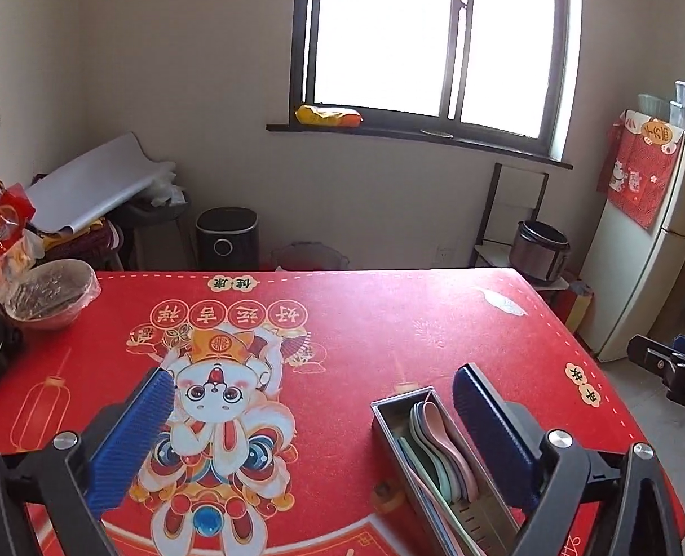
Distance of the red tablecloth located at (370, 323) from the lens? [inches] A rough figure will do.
About 25 inches from the camera.

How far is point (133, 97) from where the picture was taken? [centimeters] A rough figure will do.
102 centimeters.

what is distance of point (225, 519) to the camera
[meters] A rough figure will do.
I'd say 0.30 meters.

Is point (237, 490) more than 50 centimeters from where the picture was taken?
No

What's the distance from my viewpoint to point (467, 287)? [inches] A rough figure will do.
It's about 30 inches away.

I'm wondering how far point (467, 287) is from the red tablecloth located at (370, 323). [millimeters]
About 275 millimeters, straight-line.

